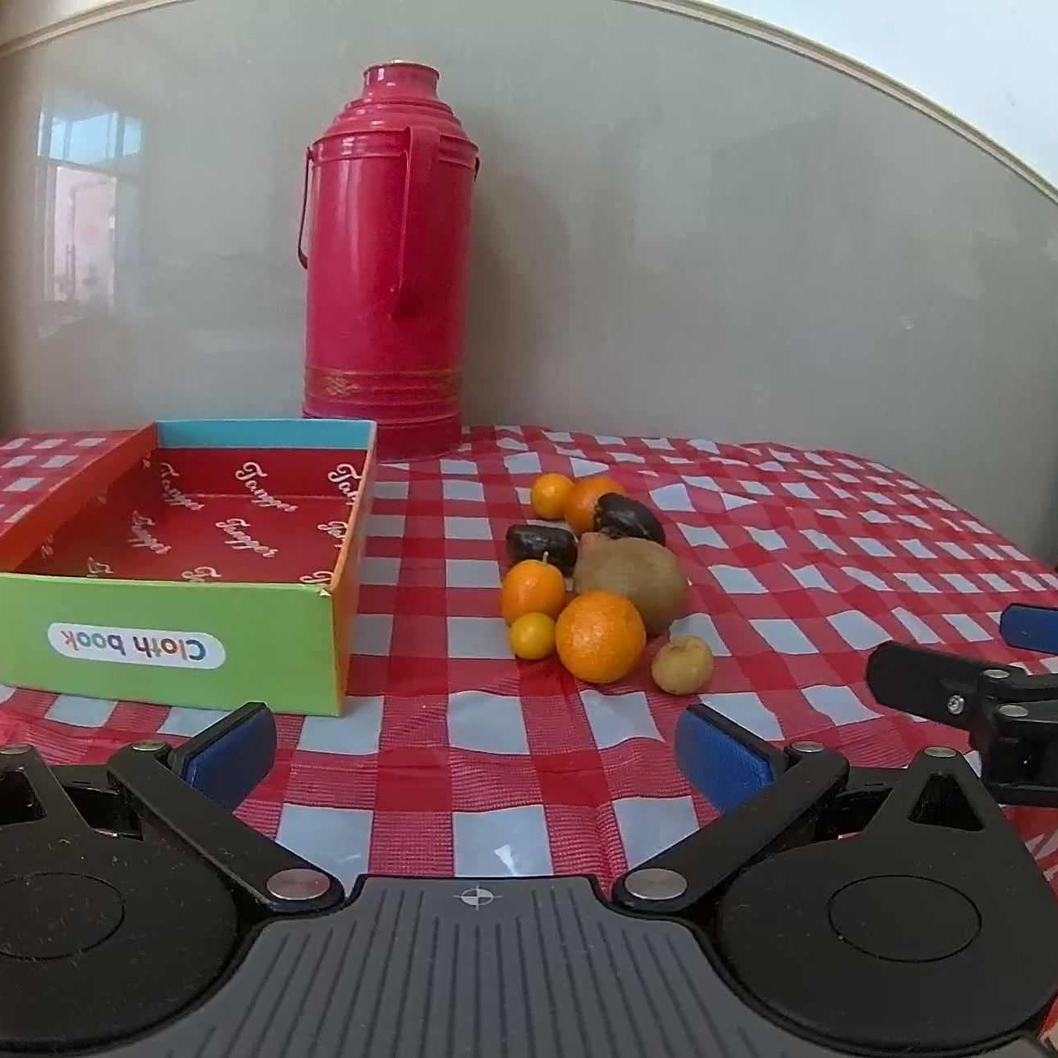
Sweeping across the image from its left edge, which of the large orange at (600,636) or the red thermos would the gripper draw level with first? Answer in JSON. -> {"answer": "the red thermos"}
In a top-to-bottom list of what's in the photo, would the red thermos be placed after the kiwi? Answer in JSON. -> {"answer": "no"}
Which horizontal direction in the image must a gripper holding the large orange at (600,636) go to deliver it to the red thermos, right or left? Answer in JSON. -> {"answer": "left"}
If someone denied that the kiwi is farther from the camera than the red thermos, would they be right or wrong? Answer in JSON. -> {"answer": "right"}
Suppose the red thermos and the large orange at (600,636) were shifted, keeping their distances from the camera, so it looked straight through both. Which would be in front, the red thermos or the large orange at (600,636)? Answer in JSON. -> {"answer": "the large orange"}
